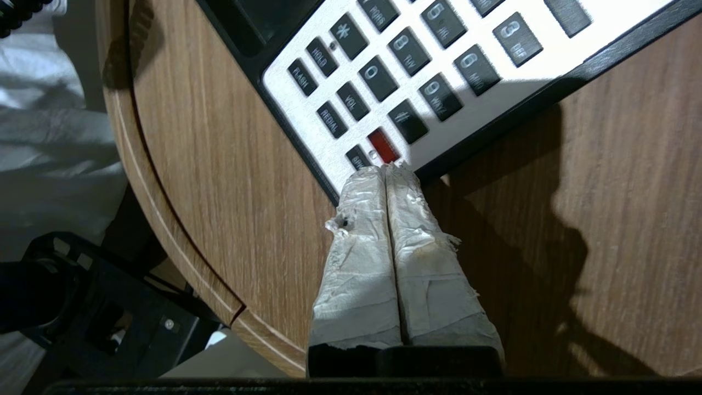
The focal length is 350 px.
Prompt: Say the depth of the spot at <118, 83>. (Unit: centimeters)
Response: 21.2 cm.

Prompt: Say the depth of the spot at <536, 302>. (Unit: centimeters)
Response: 16.8 cm.

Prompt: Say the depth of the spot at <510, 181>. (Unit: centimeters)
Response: 15.7 cm.

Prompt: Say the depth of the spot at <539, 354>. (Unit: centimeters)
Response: 17.5 cm.

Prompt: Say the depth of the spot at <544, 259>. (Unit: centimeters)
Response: 16.1 cm.

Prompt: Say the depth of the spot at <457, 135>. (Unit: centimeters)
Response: 12.6 cm.

